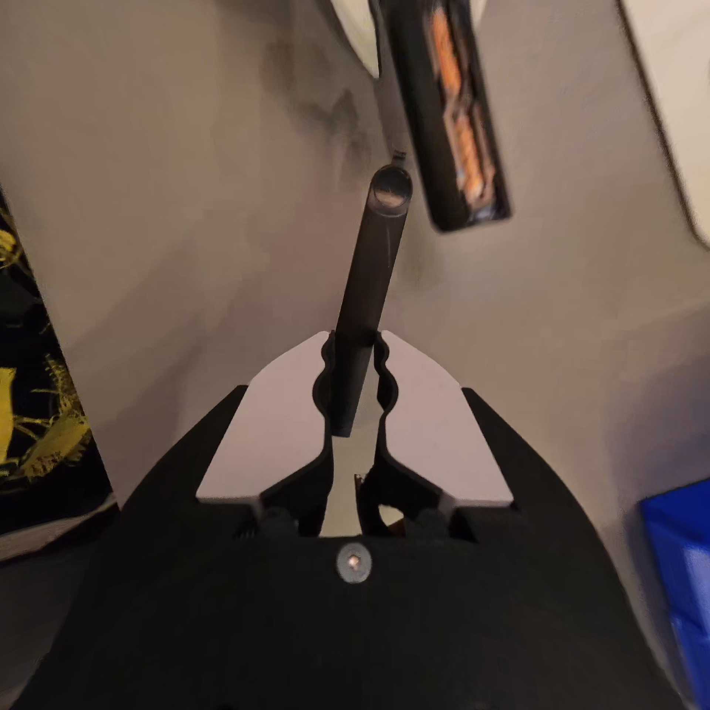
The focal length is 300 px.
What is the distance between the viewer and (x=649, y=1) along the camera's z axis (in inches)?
8.36

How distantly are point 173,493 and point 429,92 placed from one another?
192 mm

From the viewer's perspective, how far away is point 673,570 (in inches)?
7.63

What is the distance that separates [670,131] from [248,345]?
13.47 inches

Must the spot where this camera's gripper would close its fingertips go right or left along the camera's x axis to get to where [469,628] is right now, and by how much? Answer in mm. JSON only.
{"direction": "right", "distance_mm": 16}

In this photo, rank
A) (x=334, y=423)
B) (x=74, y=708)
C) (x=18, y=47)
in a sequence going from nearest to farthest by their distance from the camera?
(x=74, y=708), (x=334, y=423), (x=18, y=47)

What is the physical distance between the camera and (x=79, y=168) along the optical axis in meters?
0.213

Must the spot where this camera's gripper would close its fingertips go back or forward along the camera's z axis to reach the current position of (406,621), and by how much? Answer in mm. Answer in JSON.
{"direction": "back", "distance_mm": 101}

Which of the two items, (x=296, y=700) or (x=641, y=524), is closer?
(x=296, y=700)

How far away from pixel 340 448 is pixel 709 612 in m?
0.238

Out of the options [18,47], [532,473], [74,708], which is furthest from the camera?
[18,47]

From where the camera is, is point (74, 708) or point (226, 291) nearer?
point (74, 708)

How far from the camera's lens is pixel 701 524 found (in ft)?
0.608

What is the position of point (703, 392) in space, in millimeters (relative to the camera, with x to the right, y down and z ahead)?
(262, 28, 224)

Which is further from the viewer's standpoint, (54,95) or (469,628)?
(54,95)

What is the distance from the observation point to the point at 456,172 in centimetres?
14.5

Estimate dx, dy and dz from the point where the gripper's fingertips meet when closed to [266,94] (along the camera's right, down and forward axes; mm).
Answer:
(-63, -179, 70)

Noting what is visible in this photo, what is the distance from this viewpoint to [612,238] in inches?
8.68

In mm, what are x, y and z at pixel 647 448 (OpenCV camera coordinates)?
(220, 71, 224)

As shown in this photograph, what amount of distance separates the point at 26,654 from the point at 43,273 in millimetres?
274

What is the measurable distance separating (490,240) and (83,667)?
258 millimetres

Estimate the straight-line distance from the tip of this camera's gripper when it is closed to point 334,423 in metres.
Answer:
0.046

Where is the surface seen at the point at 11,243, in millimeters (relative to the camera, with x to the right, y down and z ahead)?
(-246, -80, 214)

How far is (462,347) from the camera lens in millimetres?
221

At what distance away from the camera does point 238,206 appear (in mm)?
216

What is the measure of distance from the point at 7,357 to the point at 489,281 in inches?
13.22

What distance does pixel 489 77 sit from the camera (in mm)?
216
